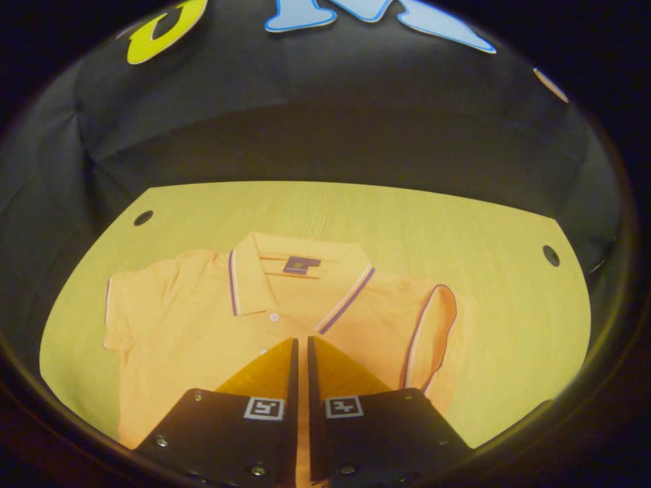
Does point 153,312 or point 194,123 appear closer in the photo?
point 153,312

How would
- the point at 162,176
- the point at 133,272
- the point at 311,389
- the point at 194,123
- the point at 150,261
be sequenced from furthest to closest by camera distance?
the point at 162,176, the point at 194,123, the point at 150,261, the point at 133,272, the point at 311,389

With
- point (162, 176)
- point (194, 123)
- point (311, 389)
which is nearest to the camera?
point (311, 389)

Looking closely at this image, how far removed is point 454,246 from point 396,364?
0.686 feet

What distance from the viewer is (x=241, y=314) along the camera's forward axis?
209mm

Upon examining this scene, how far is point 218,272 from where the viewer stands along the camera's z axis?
0.810ft

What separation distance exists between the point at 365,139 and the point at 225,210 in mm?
286

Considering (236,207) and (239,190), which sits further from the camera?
(239,190)

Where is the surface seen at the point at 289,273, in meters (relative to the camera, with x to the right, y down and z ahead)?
(-0.042, 0.040, 0.254)

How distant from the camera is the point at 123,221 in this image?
0.377 m

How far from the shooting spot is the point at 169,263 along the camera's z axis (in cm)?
25.5

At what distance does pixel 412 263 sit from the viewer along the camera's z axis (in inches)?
10.41

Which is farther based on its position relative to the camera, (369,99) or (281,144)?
(281,144)

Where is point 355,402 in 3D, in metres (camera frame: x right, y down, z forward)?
(0.014, 0.071, 0.064)

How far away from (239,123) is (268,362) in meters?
0.410

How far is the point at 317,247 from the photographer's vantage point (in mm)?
285

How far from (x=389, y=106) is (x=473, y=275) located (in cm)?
30.3

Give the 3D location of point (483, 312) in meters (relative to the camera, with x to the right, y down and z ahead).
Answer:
(0.195, 0.091, 0.200)

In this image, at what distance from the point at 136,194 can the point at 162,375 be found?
0.661 meters

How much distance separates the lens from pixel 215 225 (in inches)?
13.12

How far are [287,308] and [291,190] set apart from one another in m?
0.271

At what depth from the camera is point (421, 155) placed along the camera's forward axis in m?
0.328

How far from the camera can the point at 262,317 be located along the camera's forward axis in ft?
0.685
